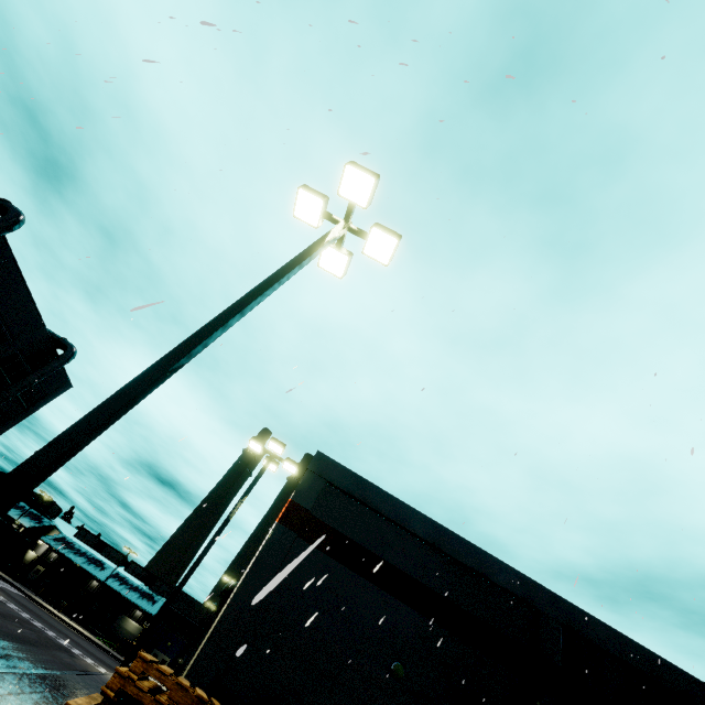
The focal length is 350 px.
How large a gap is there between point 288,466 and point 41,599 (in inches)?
2589

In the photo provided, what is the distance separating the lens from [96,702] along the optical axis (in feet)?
15.9

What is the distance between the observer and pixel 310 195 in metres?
7.47

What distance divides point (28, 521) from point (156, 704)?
76846mm

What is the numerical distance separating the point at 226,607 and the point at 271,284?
11.4 meters

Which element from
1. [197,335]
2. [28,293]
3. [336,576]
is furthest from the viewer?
[28,293]

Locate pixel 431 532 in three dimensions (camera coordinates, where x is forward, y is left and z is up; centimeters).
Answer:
(1503, -336, -768)

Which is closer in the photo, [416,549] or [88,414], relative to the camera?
[88,414]

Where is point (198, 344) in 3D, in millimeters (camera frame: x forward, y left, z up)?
(4352, 1897, 102)

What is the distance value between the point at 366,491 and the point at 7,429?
118 ft

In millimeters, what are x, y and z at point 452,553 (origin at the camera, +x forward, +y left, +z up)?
(14711, -4160, -8390)

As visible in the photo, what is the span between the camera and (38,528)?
6066cm

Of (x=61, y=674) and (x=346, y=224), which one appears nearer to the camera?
(x=346, y=224)

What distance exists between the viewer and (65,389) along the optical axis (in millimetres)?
35812

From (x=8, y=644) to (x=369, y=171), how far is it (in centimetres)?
2862

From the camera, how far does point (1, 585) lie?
130 feet

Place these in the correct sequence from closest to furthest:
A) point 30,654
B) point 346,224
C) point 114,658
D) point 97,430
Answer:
point 97,430, point 346,224, point 30,654, point 114,658

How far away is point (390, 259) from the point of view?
7.57 metres

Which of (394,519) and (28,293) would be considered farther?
(28,293)

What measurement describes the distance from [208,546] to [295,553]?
123 inches

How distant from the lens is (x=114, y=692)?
4.20 meters

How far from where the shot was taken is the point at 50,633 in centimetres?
3016

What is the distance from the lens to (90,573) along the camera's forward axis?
5878 cm
